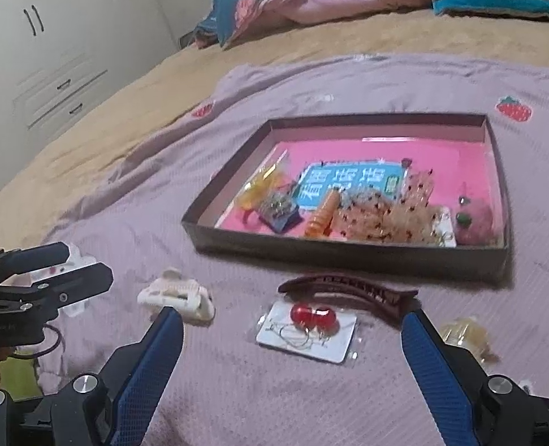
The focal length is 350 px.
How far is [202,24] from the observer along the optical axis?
1.494 m

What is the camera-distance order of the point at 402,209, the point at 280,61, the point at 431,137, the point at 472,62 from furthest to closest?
the point at 280,61 > the point at 472,62 > the point at 431,137 > the point at 402,209

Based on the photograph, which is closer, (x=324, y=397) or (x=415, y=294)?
(x=324, y=397)

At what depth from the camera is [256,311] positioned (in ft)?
0.930

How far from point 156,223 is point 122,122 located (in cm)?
67.7

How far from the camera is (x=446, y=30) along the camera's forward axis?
786 millimetres

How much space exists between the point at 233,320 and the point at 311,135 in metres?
0.289

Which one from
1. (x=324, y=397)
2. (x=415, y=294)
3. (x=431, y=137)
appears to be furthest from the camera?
(x=431, y=137)

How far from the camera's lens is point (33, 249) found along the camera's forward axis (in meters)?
0.241

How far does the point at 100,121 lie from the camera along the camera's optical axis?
1068 millimetres

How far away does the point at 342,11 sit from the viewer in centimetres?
114.1

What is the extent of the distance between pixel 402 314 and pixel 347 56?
2.139 ft

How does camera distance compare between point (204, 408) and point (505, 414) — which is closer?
point (505, 414)

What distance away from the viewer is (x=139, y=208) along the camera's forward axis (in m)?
0.472

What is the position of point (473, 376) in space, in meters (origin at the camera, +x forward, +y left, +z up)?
(0.077, -0.054, -0.042)

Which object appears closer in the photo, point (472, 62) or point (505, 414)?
point (505, 414)

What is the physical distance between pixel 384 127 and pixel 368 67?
280mm

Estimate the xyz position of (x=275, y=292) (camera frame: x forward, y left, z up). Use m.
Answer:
(0.293, -0.001, -0.059)

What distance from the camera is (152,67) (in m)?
2.559

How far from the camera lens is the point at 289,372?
0.232 m

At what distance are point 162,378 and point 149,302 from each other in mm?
222

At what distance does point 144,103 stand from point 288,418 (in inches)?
42.63

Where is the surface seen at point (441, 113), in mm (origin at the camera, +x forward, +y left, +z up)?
(375, -203, 135)
